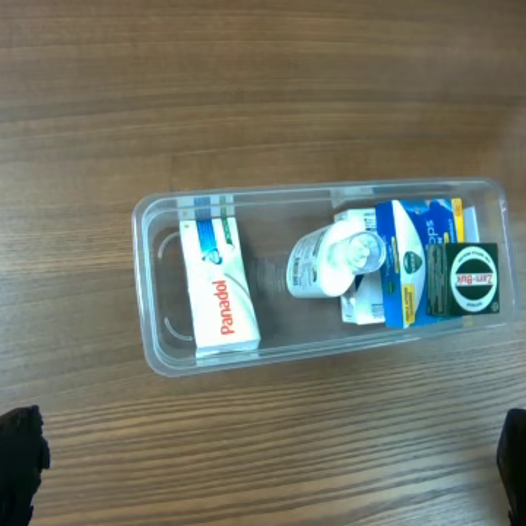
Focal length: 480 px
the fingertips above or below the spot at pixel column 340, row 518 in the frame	above
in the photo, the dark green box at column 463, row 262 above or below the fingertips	above
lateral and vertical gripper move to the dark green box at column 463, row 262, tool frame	right: 157 millimeters, down: 100 millimeters
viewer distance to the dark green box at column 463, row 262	395 millimeters
